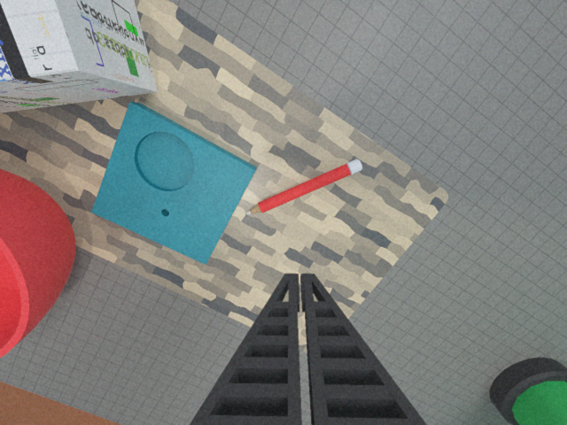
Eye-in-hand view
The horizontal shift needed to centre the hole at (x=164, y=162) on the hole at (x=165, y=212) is 0.04 metres.
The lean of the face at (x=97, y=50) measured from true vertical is 0°.
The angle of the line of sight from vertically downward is 19°.
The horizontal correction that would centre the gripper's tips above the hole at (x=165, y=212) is 0.10 metres.
